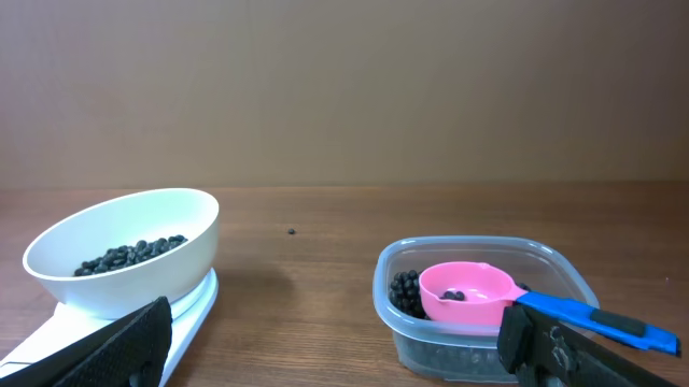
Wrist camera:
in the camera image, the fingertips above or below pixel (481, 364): above
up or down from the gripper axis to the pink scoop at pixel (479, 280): down
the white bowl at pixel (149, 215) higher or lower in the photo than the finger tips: higher
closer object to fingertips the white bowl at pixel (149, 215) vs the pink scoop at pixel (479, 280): the pink scoop
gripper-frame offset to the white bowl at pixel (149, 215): left: 22.5 cm, down: 12.0 cm, forward: 28.2 cm
